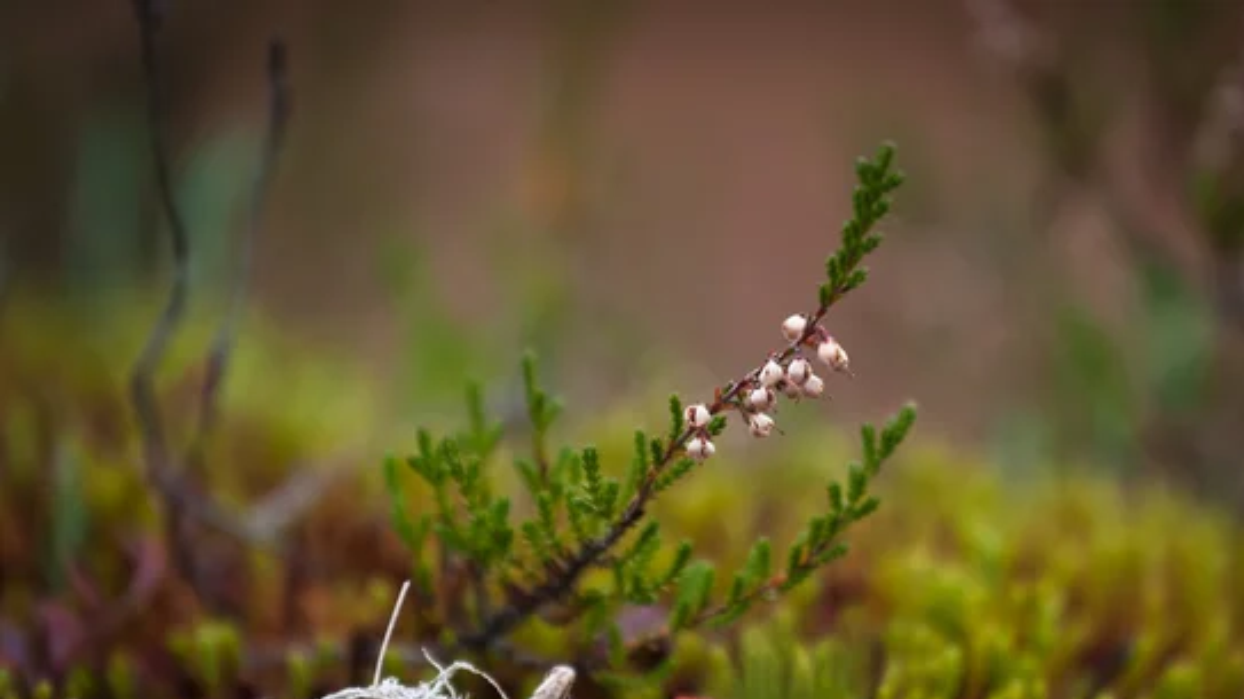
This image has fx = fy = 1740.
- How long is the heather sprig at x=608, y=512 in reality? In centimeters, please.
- 10.0 centimetres
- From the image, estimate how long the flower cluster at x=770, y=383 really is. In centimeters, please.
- 2.6 centimetres
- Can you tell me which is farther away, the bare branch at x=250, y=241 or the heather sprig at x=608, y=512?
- the bare branch
